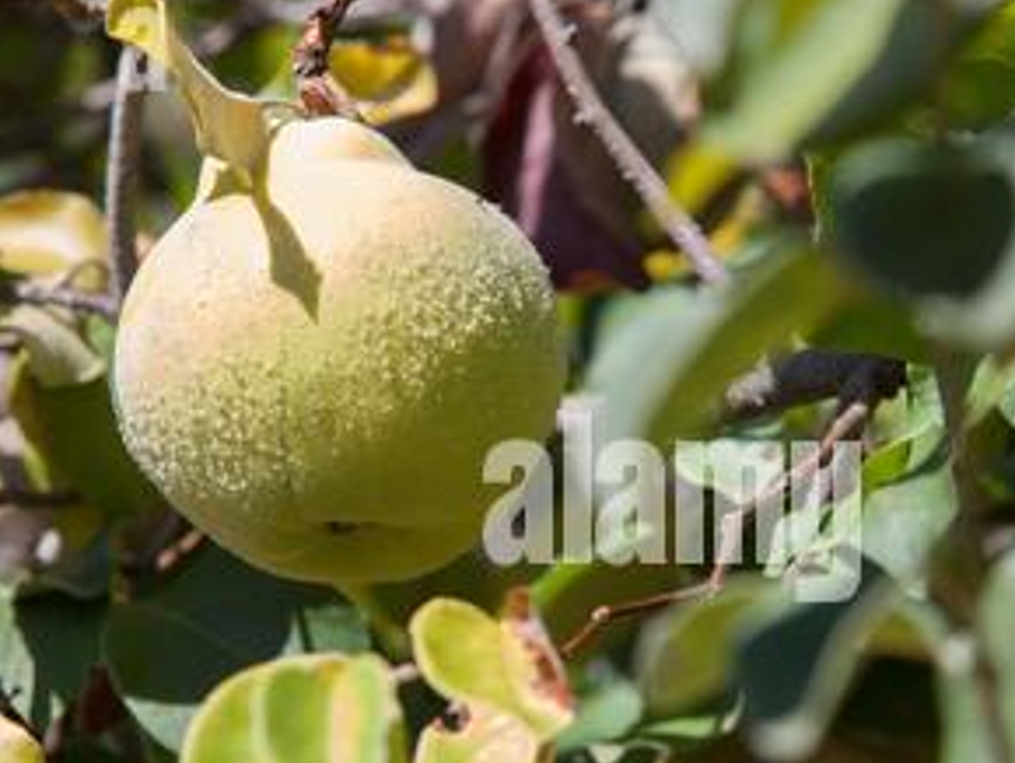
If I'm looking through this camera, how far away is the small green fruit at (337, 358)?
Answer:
0.843 m
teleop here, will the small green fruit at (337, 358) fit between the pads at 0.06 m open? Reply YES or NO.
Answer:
NO
